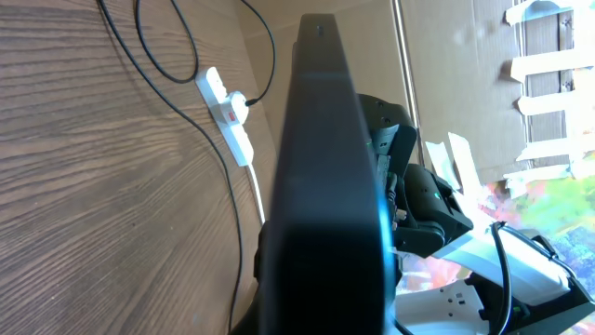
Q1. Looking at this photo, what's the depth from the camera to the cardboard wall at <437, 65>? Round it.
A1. 84cm

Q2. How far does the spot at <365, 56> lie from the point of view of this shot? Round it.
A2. 86cm

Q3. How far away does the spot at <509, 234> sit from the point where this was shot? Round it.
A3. 30cm

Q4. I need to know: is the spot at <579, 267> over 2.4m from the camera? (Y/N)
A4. N

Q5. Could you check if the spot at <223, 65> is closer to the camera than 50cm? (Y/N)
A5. N

